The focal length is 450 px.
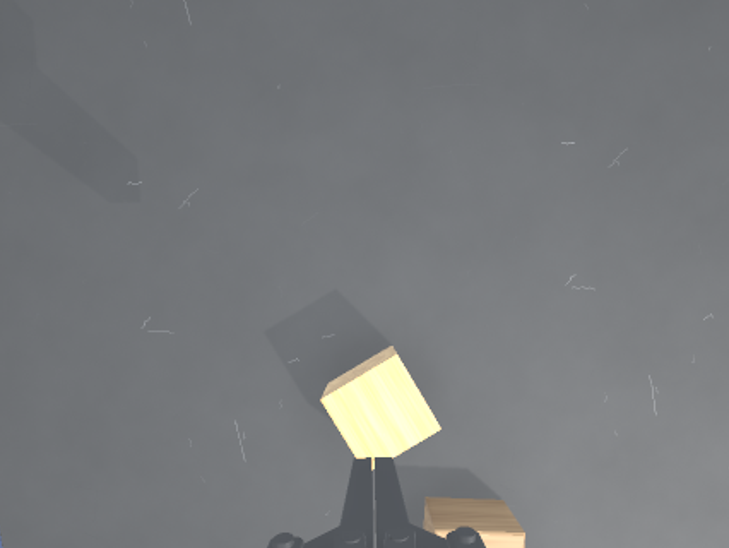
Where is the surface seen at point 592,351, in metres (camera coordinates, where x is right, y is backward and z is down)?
(0.161, -0.304, 0.056)

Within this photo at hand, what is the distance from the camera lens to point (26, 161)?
316 mm

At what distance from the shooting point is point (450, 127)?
314 millimetres

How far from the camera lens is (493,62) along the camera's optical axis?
31.7cm

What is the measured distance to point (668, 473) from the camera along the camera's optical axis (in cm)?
29.8

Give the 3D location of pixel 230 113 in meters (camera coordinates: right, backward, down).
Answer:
(-0.087, -0.316, -0.102)

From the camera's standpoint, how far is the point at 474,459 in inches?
11.82

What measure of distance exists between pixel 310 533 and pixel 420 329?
0.16 m

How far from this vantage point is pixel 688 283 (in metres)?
0.31

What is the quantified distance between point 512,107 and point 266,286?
205 millimetres

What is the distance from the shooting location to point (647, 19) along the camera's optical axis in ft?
1.04

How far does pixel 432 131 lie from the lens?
314 mm

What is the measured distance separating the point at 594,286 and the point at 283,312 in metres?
0.21
